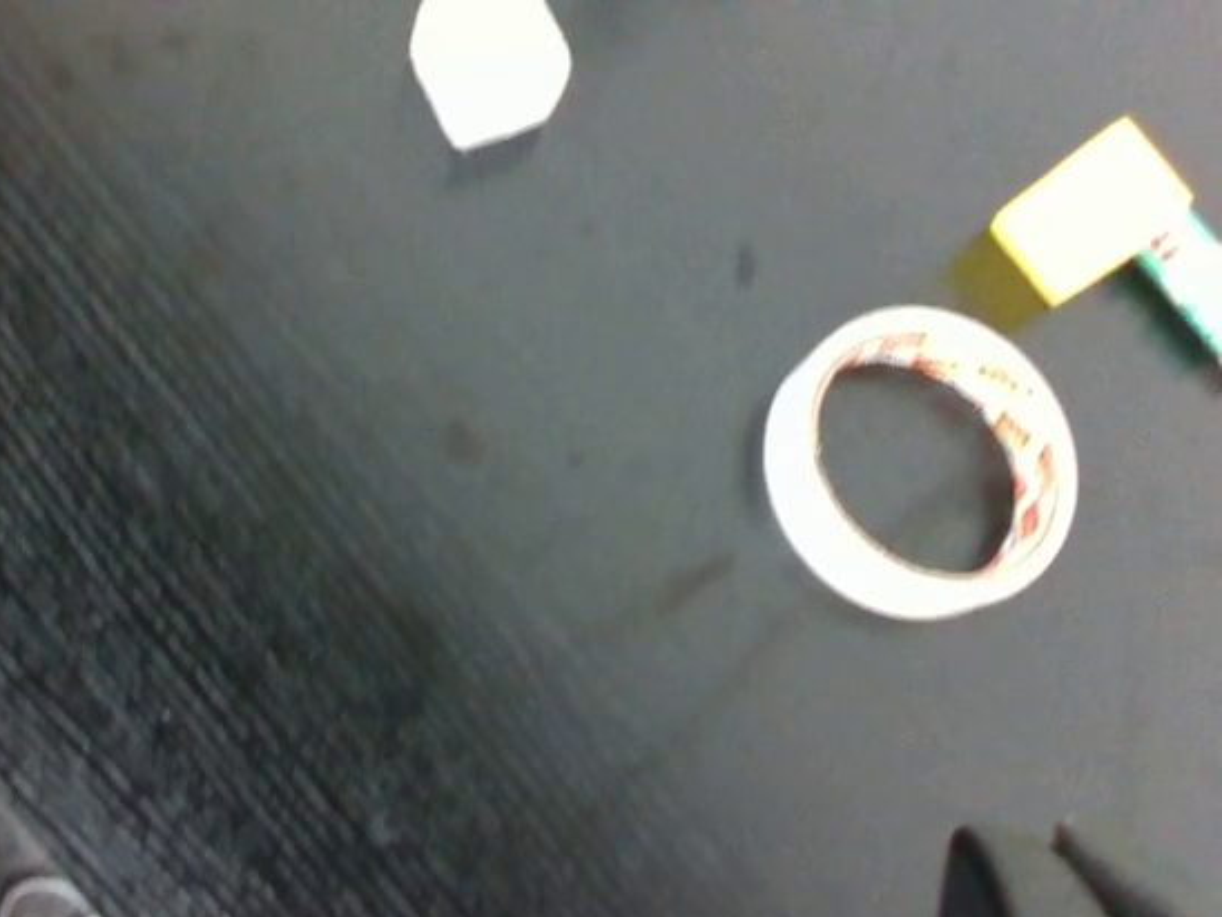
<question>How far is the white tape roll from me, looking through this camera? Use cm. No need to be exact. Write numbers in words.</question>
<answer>forty-three centimetres</answer>
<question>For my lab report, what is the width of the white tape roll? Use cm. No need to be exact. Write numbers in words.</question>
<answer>ten centimetres</answer>
